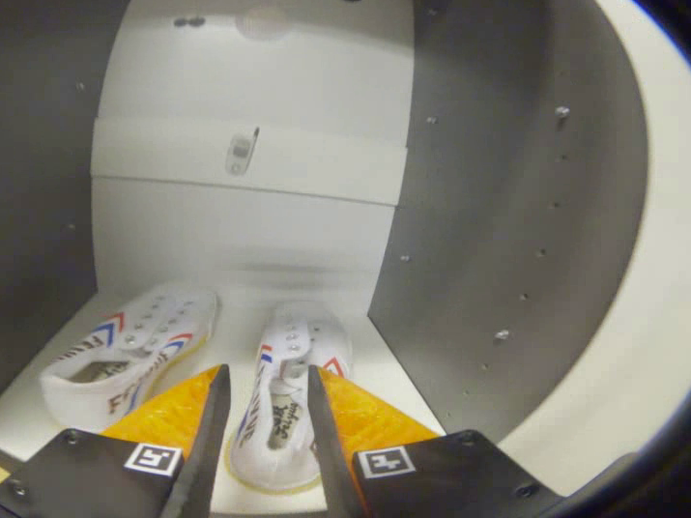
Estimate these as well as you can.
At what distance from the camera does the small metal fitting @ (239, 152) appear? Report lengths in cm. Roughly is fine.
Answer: Somewhere near 29 centimeters.
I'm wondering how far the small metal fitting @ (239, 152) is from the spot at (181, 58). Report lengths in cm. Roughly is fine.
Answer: That's roughly 14 centimeters.
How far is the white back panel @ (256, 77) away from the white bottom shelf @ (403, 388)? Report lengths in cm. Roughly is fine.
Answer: That's roughly 38 centimeters.
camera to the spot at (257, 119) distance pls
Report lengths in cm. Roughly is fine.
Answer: Roughly 28 centimeters.
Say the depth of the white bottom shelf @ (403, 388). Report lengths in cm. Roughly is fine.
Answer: That's 27 centimeters.
